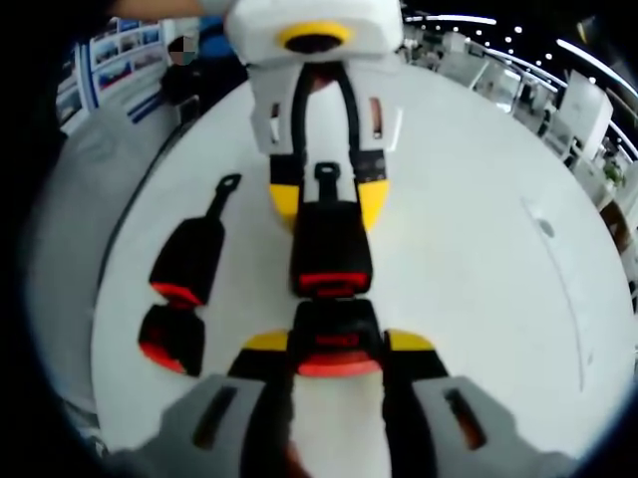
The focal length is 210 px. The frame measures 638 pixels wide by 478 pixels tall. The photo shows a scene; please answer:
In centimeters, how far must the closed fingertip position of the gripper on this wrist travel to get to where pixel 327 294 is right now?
2.8

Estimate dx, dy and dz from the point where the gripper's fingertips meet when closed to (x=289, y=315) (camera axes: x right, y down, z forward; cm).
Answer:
(-3.2, -0.7, 1.9)

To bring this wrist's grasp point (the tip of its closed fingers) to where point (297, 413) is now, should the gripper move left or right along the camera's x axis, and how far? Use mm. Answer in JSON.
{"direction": "left", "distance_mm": 24}

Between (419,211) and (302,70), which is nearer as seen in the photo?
(302,70)

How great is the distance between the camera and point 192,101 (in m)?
1.23

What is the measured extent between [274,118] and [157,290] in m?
0.15

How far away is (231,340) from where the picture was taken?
0.13 meters

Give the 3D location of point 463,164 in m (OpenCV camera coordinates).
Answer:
(0.211, -0.119, 0.267)

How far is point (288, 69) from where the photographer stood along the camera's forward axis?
92 mm

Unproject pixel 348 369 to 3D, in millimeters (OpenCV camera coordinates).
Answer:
(11, 74, 103)

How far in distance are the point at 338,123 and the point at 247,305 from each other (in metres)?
0.31

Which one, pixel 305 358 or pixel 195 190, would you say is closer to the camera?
pixel 305 358

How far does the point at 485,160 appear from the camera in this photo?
286 millimetres

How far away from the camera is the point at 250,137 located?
11.65 inches

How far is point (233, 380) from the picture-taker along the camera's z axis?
5.8 cm

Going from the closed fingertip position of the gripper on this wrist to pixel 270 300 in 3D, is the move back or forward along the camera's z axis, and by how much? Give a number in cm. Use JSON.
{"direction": "forward", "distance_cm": 2.5}

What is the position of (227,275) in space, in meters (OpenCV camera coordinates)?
(-0.084, 0.029, 0.161)

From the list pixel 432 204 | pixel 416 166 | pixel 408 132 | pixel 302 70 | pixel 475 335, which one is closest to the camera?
pixel 302 70

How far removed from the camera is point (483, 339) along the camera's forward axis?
126 millimetres

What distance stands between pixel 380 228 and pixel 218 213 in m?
0.16

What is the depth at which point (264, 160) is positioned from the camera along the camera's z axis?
0.832 ft

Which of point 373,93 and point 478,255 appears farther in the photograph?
point 478,255

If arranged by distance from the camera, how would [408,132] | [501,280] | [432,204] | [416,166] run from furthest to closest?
[408,132]
[416,166]
[432,204]
[501,280]

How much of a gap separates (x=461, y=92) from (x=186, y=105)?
202.3 cm

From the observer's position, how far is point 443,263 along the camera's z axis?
0.17 m

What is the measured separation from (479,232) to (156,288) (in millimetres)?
313

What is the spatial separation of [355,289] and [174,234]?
15.6 cm
